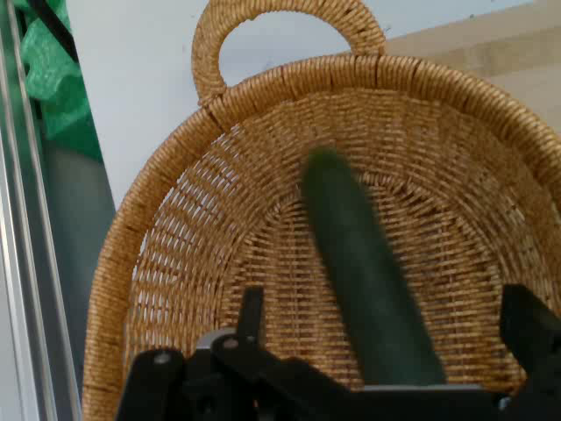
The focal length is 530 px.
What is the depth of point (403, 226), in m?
0.31
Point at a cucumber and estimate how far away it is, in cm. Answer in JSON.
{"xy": [382, 319], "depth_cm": 25.9}
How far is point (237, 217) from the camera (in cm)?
34.4
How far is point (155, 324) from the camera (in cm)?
32.7
